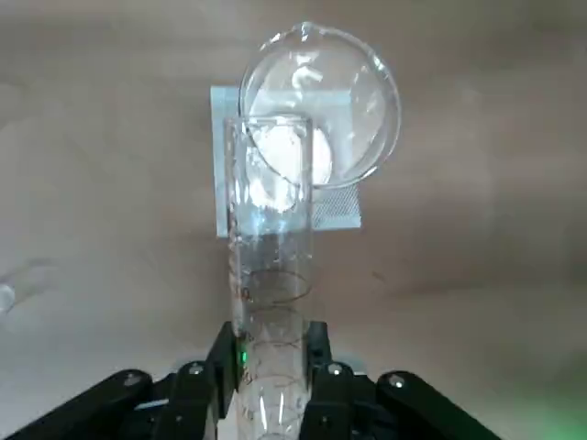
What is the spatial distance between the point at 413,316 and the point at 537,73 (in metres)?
0.394

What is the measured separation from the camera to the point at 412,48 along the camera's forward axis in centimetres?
47.8

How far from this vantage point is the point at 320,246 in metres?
0.444

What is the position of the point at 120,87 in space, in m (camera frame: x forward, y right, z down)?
(0.413, -0.204, -0.161)

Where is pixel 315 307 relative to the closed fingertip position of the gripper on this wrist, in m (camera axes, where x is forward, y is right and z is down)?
(0.283, 0.034, 0.051)

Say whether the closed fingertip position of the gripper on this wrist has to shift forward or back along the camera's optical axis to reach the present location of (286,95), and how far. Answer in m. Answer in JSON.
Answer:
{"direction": "forward", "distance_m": 0.050}

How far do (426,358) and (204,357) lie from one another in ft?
0.919

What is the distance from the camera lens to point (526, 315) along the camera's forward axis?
0.487m

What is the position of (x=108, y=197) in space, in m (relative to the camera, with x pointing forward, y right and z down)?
(0.406, -0.214, -0.032)

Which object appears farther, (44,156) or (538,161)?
(538,161)

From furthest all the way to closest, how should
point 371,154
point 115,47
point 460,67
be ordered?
point 460,67, point 115,47, point 371,154

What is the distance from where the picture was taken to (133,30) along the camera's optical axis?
1.374 ft

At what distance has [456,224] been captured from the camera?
1.562ft

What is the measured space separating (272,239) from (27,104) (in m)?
0.427

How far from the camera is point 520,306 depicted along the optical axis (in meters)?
0.486

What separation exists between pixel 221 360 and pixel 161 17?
44.7 centimetres

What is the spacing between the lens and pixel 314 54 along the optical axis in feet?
0.669

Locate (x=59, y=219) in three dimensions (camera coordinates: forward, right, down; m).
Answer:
(0.396, -0.265, -0.006)

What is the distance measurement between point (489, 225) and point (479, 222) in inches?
0.62

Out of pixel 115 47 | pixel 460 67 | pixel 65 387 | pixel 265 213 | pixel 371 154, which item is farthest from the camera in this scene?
pixel 460 67

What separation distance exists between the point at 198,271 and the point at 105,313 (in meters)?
0.112

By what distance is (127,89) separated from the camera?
1.360 ft

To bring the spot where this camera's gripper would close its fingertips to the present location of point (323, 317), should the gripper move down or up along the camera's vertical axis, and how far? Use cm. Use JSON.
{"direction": "down", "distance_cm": 6.4}

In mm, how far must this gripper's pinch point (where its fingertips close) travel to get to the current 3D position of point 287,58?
153

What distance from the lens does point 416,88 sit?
47.6cm

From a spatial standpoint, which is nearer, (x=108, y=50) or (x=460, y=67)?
(x=108, y=50)

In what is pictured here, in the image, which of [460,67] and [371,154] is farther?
[460,67]
